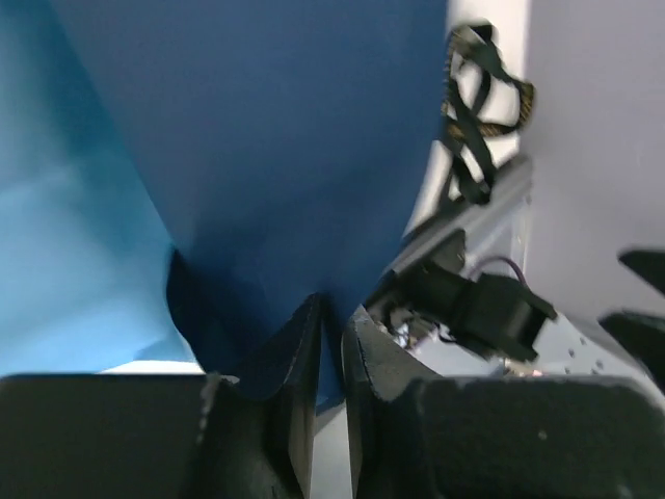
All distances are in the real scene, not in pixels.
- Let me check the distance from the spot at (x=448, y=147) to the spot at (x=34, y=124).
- ~15.1 inches
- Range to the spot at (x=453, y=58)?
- ~16.3 inches
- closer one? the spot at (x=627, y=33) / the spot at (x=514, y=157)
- The spot at (x=627, y=33)
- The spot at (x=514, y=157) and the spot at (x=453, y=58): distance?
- ~9.9 inches
